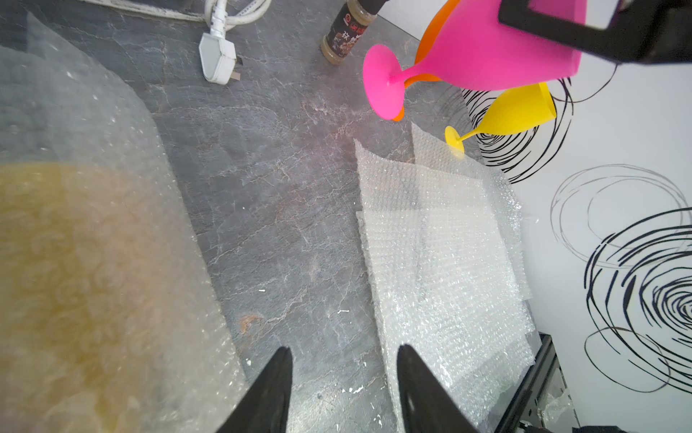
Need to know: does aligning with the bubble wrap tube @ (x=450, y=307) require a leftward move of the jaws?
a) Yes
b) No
b
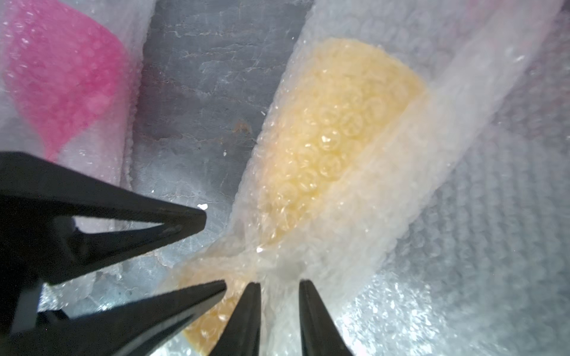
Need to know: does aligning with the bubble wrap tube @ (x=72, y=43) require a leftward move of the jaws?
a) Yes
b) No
a
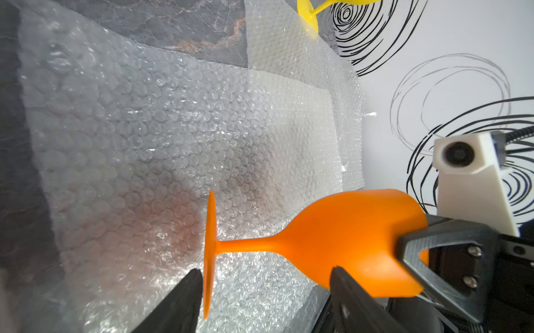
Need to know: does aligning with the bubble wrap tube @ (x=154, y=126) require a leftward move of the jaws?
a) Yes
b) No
a
